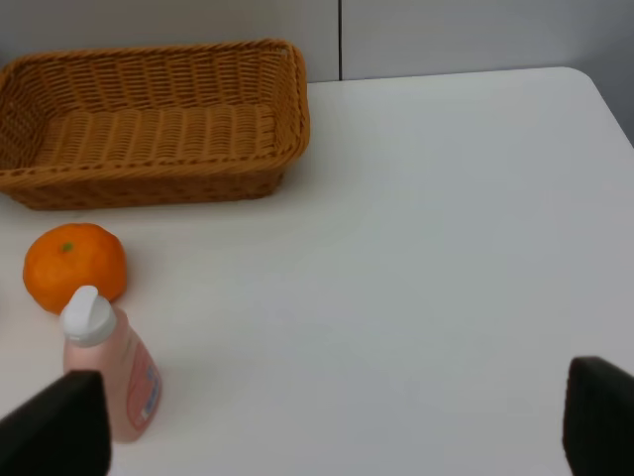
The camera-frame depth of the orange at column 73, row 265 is 44.1 cm.
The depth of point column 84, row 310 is 33.1 cm.
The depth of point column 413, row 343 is 43.4 cm.
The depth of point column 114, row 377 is 35.0 cm.
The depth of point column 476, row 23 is 62.0 cm.
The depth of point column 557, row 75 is 64.8 cm.
